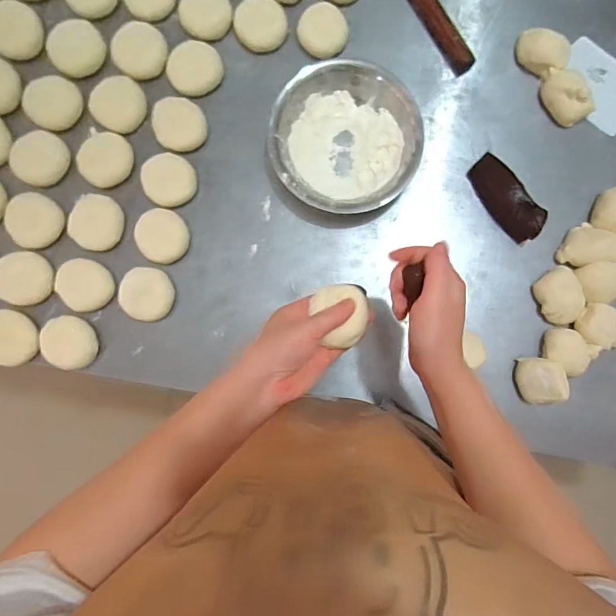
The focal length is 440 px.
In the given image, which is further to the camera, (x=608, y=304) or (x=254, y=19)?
(x=254, y=19)

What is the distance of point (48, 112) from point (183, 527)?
0.595 m

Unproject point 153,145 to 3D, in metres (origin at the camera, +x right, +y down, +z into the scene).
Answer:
(-0.204, -0.219, 0.629)

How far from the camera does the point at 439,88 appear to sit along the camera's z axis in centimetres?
60.4

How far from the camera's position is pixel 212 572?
0.200m

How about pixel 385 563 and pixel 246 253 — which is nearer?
pixel 385 563

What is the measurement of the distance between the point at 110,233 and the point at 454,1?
22.95 inches

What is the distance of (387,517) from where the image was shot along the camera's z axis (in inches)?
8.96

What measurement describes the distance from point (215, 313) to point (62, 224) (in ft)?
0.747

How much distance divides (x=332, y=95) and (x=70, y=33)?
1.146 ft

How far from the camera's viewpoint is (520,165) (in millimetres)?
587

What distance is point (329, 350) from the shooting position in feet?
1.434

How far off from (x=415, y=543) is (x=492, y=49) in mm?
662

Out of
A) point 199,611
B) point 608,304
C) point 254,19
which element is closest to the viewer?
point 199,611

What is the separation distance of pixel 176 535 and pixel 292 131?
1.654 ft

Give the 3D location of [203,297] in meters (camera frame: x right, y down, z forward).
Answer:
(-0.136, -0.013, 0.606)

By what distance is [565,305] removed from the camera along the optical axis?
21.28 inches

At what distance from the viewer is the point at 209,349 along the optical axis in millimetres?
601

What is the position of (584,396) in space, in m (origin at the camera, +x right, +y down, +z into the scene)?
(0.374, 0.119, 0.546)

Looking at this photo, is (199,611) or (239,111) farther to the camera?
(239,111)

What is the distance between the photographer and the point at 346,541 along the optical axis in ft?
0.701

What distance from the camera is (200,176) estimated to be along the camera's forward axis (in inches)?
24.22

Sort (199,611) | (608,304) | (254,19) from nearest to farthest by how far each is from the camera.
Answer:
(199,611)
(608,304)
(254,19)
